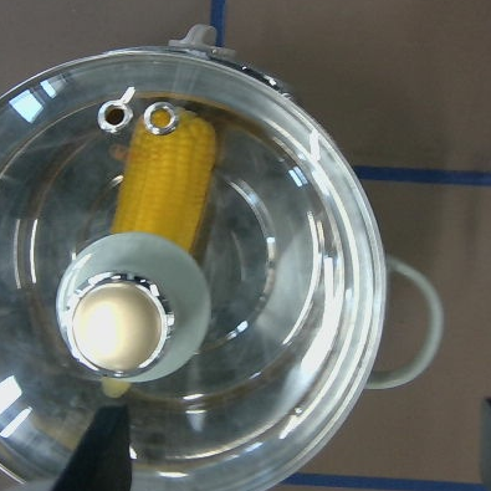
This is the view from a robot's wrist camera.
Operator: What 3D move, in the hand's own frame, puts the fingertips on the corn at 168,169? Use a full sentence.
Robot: The displacement from the fingertips to the corn at 168,169 in the end-effector frame is 6.3cm left, 6.0cm up and 17.0cm forward.
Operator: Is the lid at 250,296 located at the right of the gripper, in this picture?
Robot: no
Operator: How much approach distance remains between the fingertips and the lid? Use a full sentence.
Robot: Along the tool axis, the lid sits beyond the tool tip by 22.2cm.
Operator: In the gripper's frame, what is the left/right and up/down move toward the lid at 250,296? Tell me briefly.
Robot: It's 1.8cm left and 2.6cm down.
